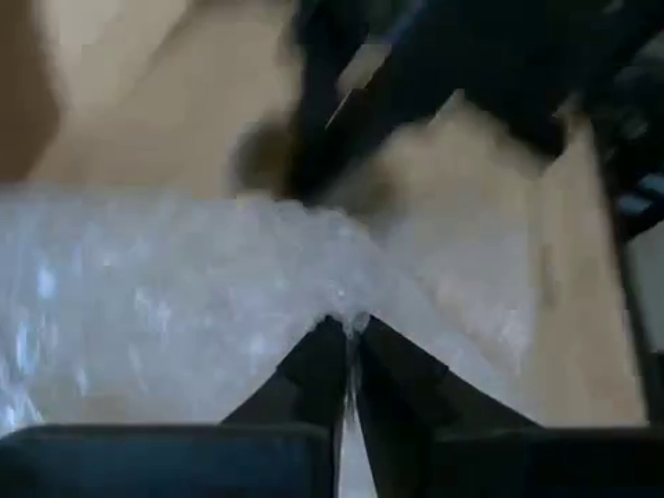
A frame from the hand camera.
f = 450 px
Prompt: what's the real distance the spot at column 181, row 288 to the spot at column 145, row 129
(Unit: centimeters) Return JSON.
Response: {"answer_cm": 14.1}

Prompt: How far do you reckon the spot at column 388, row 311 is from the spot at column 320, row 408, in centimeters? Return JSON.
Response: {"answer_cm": 25.3}

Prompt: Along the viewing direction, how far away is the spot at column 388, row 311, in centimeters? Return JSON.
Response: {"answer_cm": 31.0}

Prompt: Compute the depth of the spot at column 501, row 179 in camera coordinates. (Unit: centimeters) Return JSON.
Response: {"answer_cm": 43.1}

